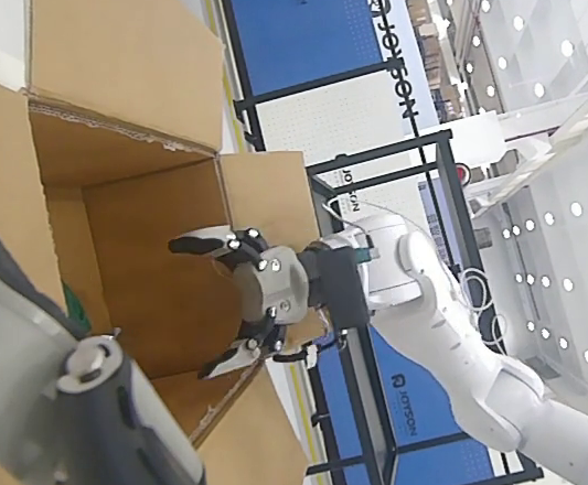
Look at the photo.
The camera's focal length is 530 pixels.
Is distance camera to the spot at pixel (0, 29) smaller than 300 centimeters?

yes

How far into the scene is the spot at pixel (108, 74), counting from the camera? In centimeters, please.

34.4 centimeters

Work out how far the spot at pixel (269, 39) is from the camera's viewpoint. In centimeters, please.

345.2 centimeters

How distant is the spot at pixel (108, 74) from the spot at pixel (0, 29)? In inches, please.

60.4 inches

